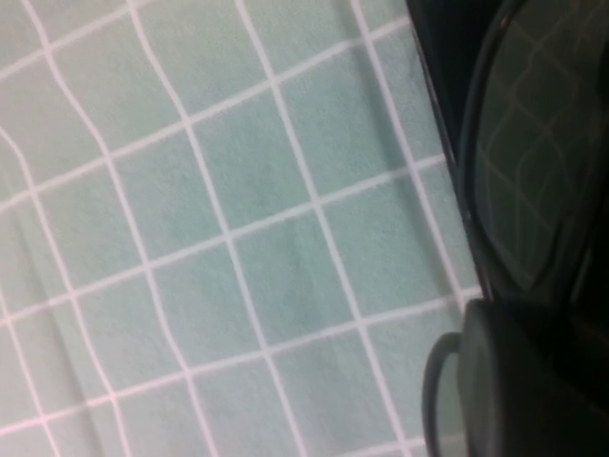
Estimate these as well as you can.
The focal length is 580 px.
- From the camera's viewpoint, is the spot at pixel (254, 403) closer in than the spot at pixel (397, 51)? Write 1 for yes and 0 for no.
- 0
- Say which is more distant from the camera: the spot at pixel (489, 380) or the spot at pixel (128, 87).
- the spot at pixel (128, 87)
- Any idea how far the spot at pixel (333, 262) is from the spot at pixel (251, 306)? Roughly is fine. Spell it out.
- thirty-eight millimetres
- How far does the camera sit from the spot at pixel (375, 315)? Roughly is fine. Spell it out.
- two hundred eleven millimetres
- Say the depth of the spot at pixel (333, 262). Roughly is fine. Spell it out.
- two hundred thirteen millimetres
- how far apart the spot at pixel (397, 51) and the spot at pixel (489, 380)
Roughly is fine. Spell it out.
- one hundred thirty-one millimetres
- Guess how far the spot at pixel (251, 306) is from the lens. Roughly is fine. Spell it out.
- two hundred twenty-five millimetres
